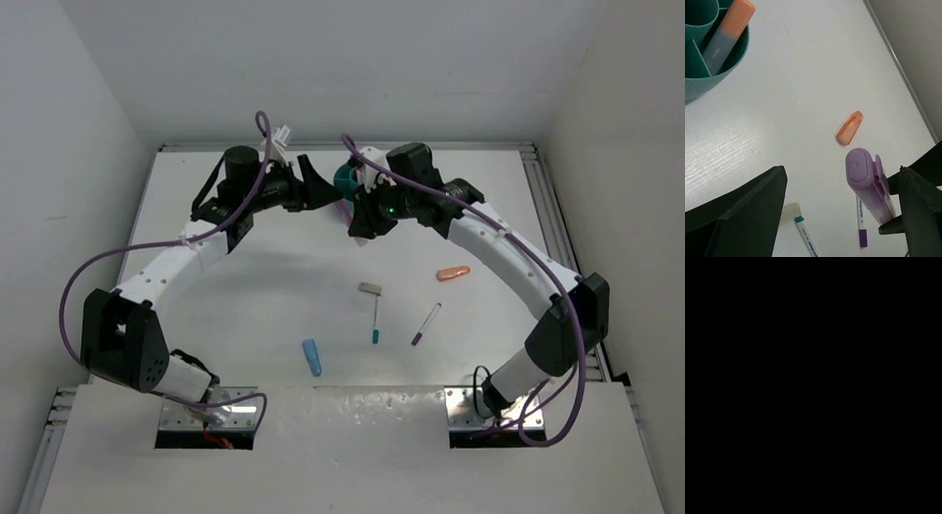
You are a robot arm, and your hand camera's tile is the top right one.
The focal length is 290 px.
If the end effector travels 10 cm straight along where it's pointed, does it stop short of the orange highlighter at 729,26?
yes
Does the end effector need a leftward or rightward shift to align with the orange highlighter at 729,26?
left
